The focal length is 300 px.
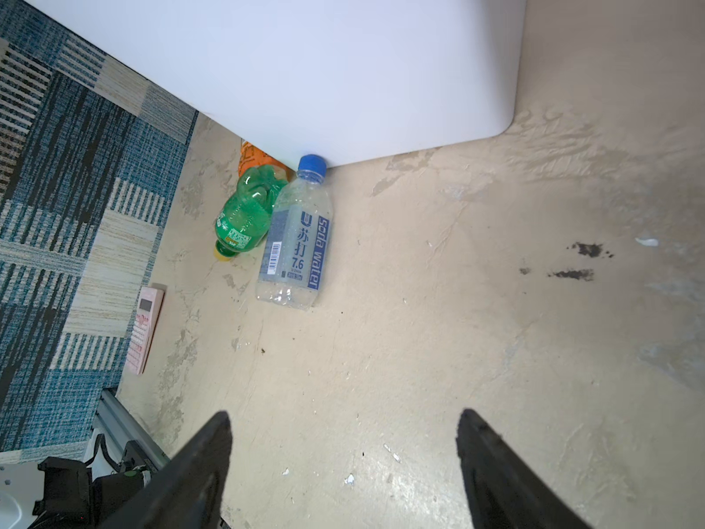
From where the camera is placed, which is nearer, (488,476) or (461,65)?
(488,476)

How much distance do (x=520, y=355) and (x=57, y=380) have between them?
82.5cm

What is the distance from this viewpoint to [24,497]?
316mm

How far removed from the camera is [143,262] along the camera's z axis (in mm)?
691

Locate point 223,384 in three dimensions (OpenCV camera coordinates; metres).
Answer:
(-0.175, 0.151, 0.399)

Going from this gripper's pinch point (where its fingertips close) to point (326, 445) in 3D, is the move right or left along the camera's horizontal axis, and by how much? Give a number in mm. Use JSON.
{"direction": "left", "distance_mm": 21}

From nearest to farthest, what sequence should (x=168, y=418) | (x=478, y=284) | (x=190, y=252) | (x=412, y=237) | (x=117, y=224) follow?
(x=478, y=284)
(x=412, y=237)
(x=168, y=418)
(x=190, y=252)
(x=117, y=224)

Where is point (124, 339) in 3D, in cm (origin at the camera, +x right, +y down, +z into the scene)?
(-52.6, 16.1, 67.1)

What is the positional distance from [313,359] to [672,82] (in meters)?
0.345

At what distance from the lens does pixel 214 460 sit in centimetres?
8.3

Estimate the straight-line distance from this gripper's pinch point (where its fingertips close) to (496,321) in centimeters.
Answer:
17.1

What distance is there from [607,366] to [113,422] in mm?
778

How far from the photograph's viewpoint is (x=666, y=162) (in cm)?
19.2

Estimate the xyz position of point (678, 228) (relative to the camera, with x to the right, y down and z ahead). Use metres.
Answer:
(0.192, -0.020, 0.182)

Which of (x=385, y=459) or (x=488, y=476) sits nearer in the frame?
(x=488, y=476)

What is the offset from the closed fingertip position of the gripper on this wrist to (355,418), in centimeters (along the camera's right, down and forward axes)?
(0.6, 8.1, 17.8)

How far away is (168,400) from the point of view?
0.472m

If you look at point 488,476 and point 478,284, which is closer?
point 488,476

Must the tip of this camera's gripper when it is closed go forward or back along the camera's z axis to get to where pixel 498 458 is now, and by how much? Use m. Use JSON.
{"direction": "back", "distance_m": 0.020}

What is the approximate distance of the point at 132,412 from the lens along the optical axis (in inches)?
21.23

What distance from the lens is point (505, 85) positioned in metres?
0.218

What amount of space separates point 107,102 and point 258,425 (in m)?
0.710

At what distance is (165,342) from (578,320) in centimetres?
58.9

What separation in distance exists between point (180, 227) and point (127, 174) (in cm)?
20.0

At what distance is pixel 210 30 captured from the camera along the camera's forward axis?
0.639 feet

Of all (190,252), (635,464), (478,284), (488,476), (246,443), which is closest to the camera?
(488,476)

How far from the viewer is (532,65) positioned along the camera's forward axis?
254 mm
